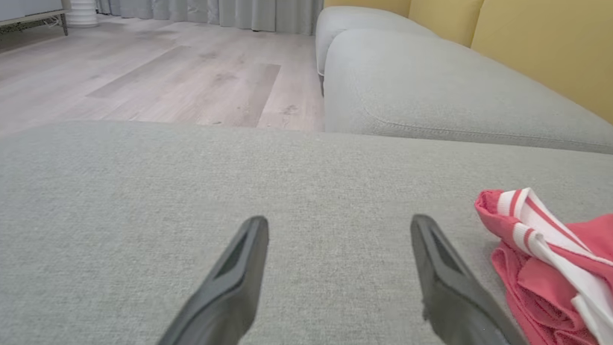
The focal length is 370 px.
Say whether pixel <368, 226> is located less than 20 cm from the camera that shot this.
A: No
B: Yes
Answer: A
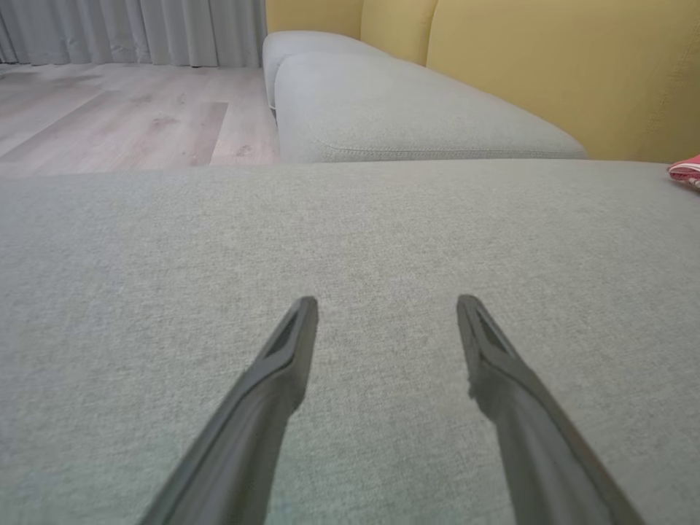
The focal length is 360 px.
Say whether pixel <630, 384> is located less than 8.7 cm from the camera that shot this.
A: No
B: Yes
Answer: A
